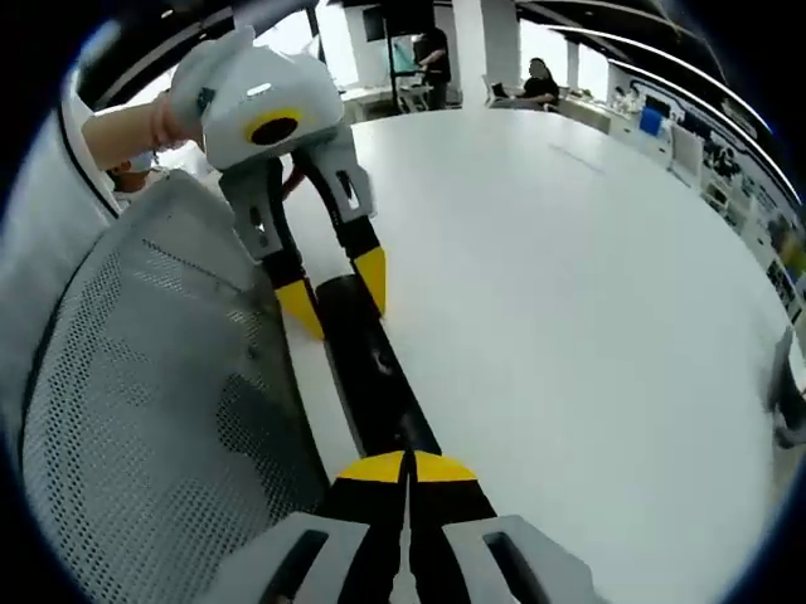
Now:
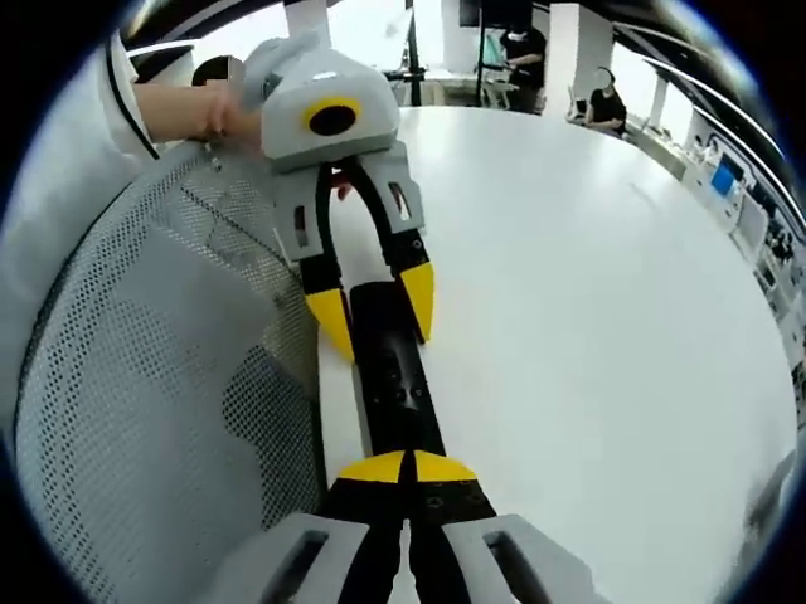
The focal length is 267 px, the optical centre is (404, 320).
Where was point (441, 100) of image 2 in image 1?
[362, 117]
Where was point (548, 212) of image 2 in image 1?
[477, 185]
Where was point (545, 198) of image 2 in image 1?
[473, 175]
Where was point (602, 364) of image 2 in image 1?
[557, 293]
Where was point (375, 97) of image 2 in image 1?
moved
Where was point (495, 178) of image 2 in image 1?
[424, 169]
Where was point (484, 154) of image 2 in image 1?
[411, 152]
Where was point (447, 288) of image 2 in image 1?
[396, 264]
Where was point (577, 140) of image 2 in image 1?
[501, 121]
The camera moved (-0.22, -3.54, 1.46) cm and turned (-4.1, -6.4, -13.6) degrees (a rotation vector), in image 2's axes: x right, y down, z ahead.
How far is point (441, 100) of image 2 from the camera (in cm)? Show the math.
Match in image 1: (362, 117)
Lens distortion: too large to triangulate
Depth ≈ 170.1 cm
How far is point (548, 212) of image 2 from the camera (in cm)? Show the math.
Match in image 1: (477, 185)
Lens distortion: too large to triangulate
Depth ≈ 25.7 cm
